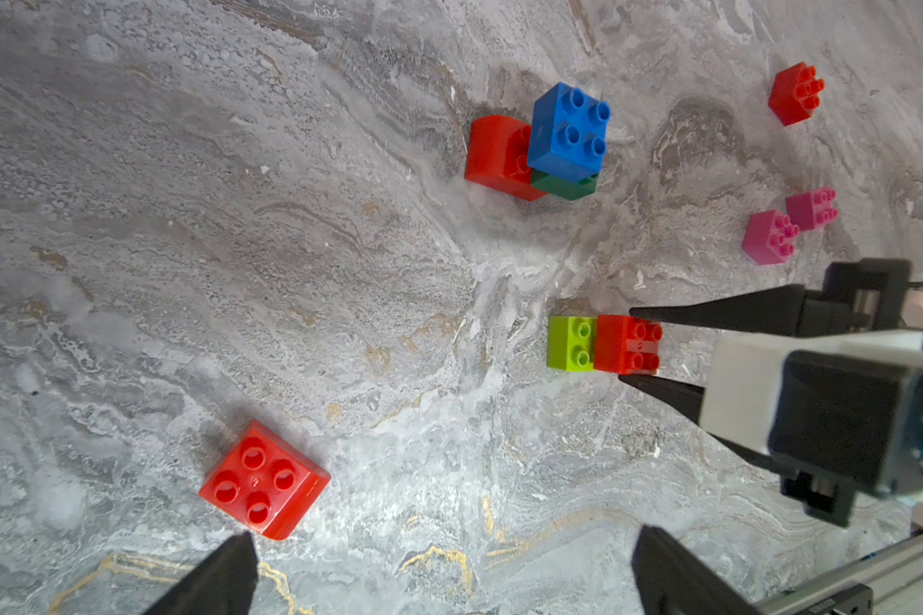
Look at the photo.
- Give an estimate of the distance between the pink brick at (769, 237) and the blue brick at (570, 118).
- 242 millimetres
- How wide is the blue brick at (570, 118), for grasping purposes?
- 34 millimetres
